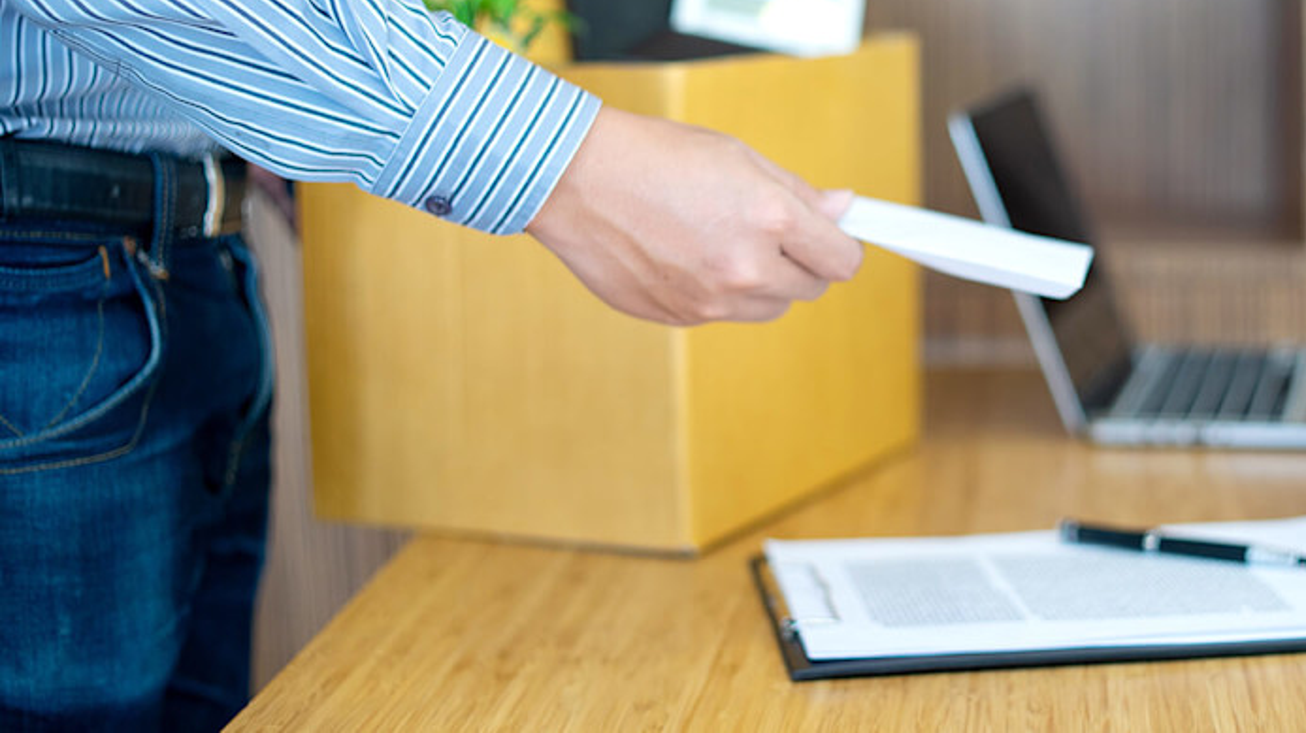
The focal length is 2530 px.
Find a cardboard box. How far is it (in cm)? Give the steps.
Pixel: (600, 381)
Opposite edges: (317, 443), (916, 200)
Size in pixels = √((916 − 317)² + (443 − 200)²) = 646 px
True size ≈ 33.1 cm
Distance = focal length × true size ÷ size in pixels = 2530 × 33.1 ÷ 646 = 129.6 cm
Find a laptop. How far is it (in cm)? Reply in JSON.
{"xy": [1103, 334], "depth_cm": 158.6}
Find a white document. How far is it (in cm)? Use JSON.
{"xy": [1088, 594], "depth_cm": 118.0}
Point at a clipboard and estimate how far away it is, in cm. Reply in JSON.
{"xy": [1065, 652], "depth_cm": 111.4}
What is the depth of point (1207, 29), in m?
1.826
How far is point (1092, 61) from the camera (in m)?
1.846
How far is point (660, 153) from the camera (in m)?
1.095
